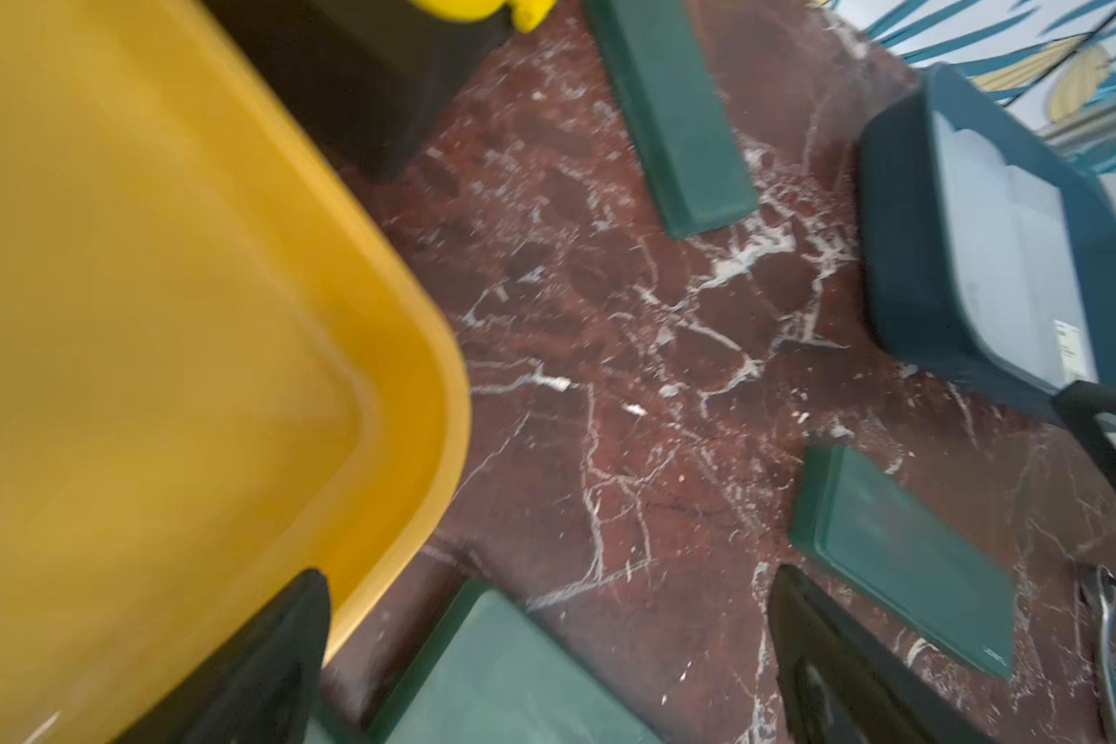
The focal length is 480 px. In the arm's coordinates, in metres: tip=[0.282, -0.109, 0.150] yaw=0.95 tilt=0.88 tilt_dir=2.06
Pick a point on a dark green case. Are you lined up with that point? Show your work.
Dark green case: at (864, 528)
Where the gripper would land if lowered straight down: (402, 522)
Error right in the image: about 0.281 m
Error up in the image: about -0.014 m
Image right, in the arm's axes = (cos(yaw), sin(yaw)) = (cos(0.95), sin(0.95)) = (0.582, 0.813)
Image up, in the arm's axes = (-sin(yaw), cos(yaw)) = (-0.813, 0.582)
Move = error right * image right + error up * image up = 0.281 * (0.582, 0.813) + (-0.014) * (-0.813, 0.582) = (0.175, 0.220) m
New position = tip + move = (0.282, -0.109) + (0.175, 0.220) = (0.457, 0.111) m
Distance to move = sqrt(0.175^2 + 0.220^2) = 0.281 m
Lined up (within 0.02 m)? 0.281 >= 0.02, so no
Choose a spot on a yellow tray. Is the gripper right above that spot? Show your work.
Yellow tray: at (166, 416)
Where the gripper would land if lowered straight down: (402, 522)
Error right in the image: about -0.091 m
Error up in the image: about 0.039 m
Image right, in the arm's axes = (cos(yaw), sin(yaw)) = (cos(0.95), sin(0.95)) = (0.582, 0.813)
Image up, in the arm's axes = (-sin(yaw), cos(yaw)) = (-0.813, 0.582)
Move = error right * image right + error up * image up = -0.091 * (0.582, 0.813) + 0.039 * (-0.813, 0.582) = (-0.085, -0.051) m
New position = tip + move = (0.282, -0.109) + (-0.085, -0.051) = (0.197, -0.160) m
Distance to move = sqrt((-0.085)^2 + (-0.051)^2) = 0.099 m
Lined up (within 0.02 m)? 0.099 >= 0.02, so no
